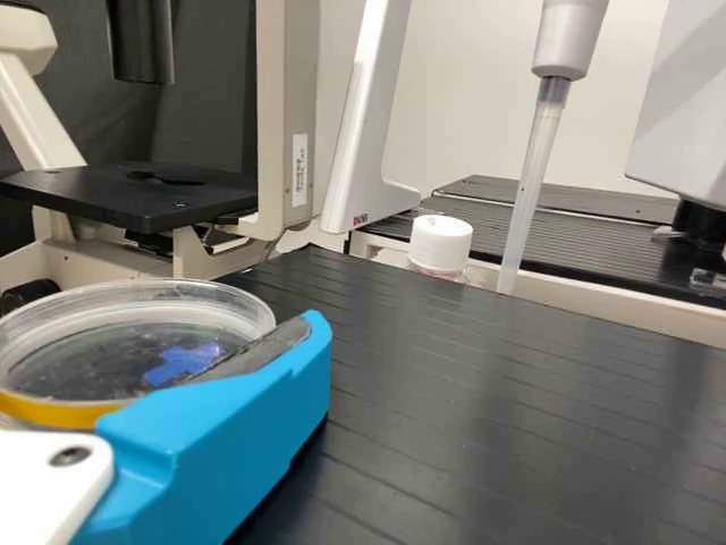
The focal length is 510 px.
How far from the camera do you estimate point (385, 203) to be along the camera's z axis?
1.525ft

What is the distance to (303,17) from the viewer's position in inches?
14.51

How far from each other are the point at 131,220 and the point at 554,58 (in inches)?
12.38

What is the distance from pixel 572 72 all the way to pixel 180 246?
1.036ft

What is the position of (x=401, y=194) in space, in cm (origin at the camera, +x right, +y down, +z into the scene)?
(3.6, -7.3, 48.7)

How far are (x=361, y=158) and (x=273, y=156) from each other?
0.07 metres

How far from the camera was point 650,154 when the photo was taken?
50.0 cm

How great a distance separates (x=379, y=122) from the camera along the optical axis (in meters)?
0.42

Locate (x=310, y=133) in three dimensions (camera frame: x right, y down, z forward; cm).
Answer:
(-4.2, -11.1, 41.2)

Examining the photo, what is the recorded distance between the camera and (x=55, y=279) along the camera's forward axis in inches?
21.63

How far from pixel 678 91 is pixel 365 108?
11.27 inches

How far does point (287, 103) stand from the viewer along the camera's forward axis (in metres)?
0.37

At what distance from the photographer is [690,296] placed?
35.1 cm

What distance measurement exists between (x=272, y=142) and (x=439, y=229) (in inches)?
5.59

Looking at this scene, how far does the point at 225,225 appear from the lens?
43.8 centimetres

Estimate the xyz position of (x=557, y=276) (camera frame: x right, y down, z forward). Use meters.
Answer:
(0.147, 0.004, 0.388)

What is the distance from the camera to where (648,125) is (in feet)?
1.67

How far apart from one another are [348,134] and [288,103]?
5.3 centimetres
